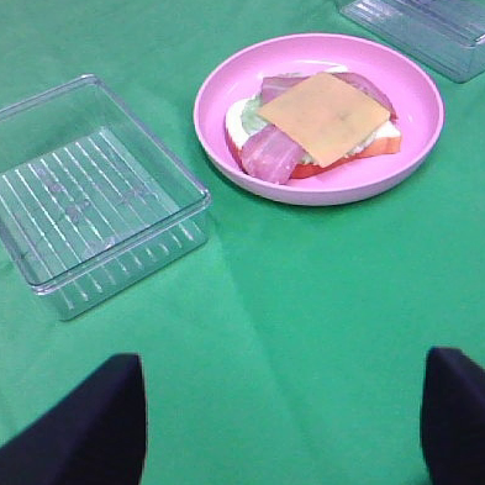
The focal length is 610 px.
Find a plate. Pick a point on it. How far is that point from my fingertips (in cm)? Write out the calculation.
Where the fingertips would meet: at (279, 393), depth ≈ 12.1 cm
Plate: at (295, 53), depth ≈ 58.4 cm
Ahead = object depth − fingertip depth = 58.4 − 12.1 = 46.3 cm
Right of the fingertips ≈ 1.5 cm
Down from the fingertips ≈ -20.4 cm
Distance = √(ahead² + right² + down²) = √(46.3² + 1.5² + (-20.4)²) = 50.6 cm
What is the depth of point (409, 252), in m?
0.451
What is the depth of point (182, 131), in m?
0.549
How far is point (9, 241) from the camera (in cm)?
42.4
